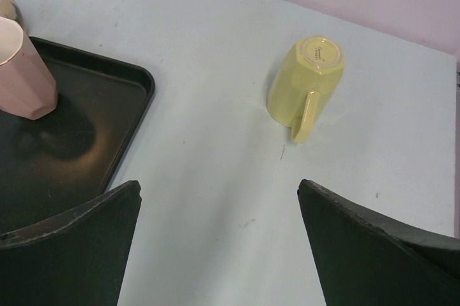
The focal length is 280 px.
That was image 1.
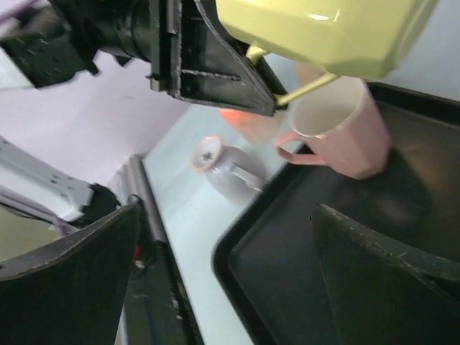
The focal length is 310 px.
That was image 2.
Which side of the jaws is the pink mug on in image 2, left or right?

right

